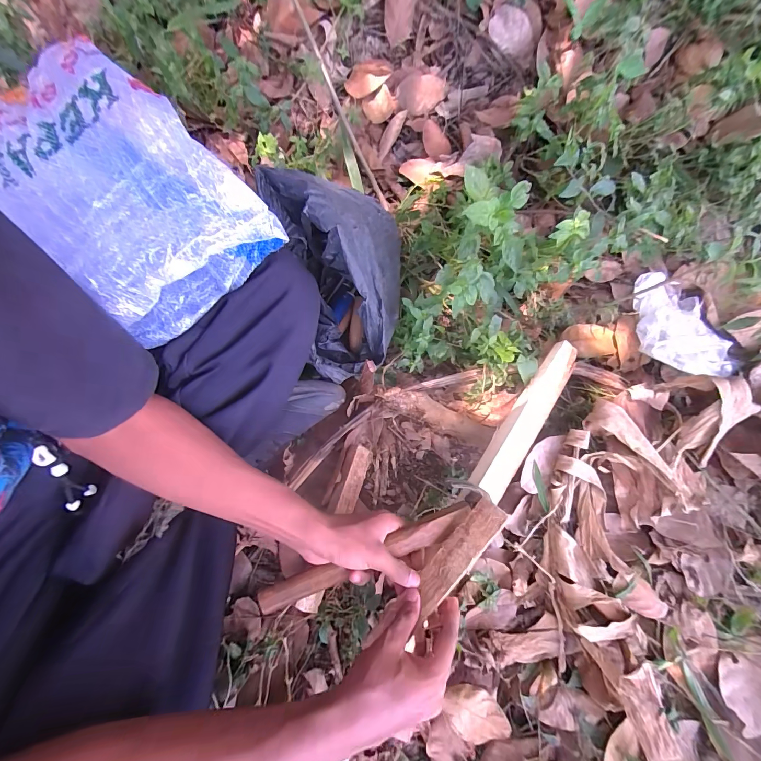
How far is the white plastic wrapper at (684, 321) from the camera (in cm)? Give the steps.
Edge pixels: (633, 298), (737, 370)
Physical size: about 20.6 cm
Apparent size = sqrt((737 - 633)^2 + (370 - 298)^2) = 126 px
Focal length: about 350 px
Depth = focal length * physical size / apparent size = 350 * 20.6 / 126 = 57.2 cm
